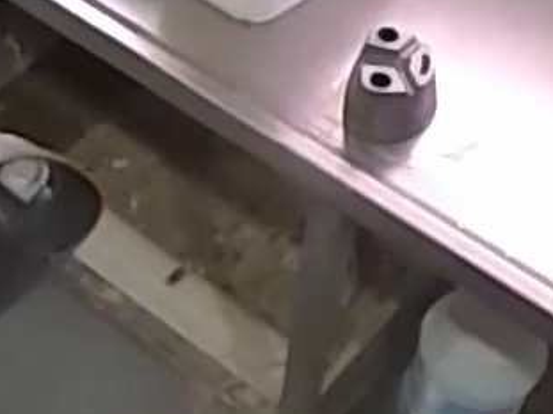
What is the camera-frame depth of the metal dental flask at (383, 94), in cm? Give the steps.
Edge pixels: (388, 25), (388, 148)
Real size parallel to the image plane: about 11.6 cm
Apparent size = 148 - 25 = 123 px
Focal length: about 1140 px
Distance = focal length * real size / apparent size = 1140 * 11.6 / 123 = 107.5 cm
